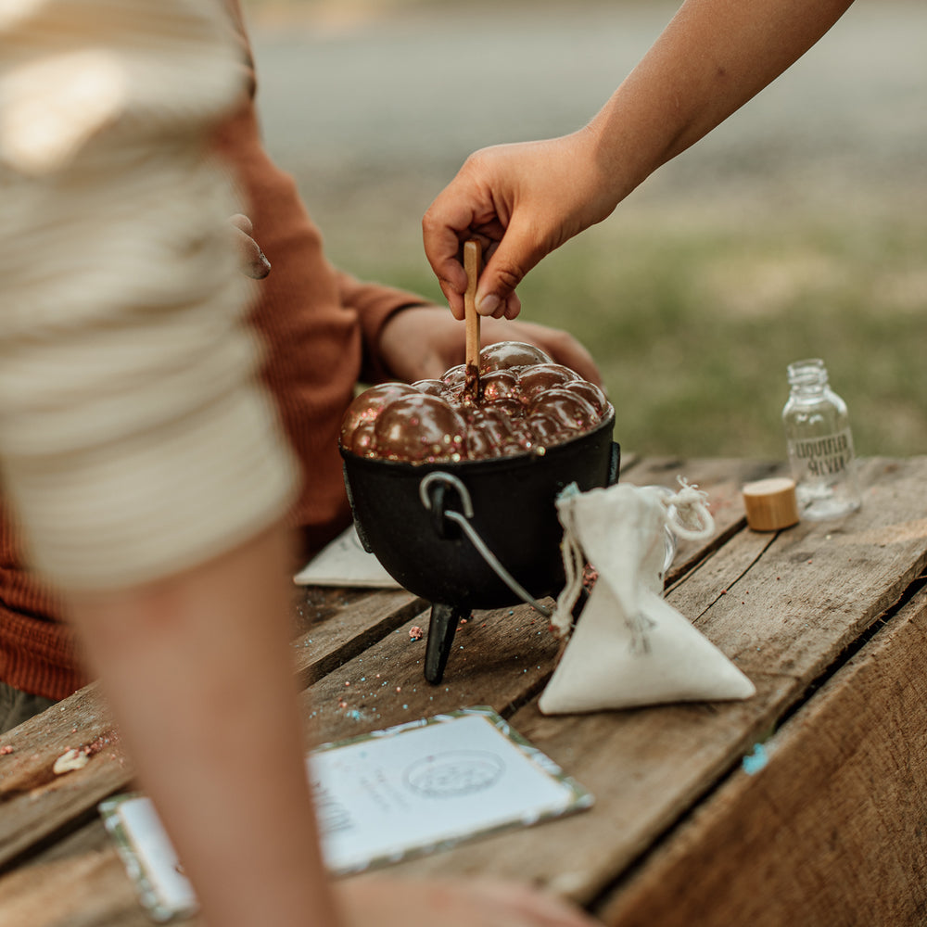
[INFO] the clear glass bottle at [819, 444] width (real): 3.6 cm
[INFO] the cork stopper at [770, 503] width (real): 3.0 cm
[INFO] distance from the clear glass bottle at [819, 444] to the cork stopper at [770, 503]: 6.0 cm
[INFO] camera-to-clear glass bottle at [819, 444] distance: 95.3 cm
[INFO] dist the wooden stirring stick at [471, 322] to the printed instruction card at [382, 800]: 24.1 cm
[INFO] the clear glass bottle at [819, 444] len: 9.0 cm
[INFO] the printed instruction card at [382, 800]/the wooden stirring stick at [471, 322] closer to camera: the printed instruction card
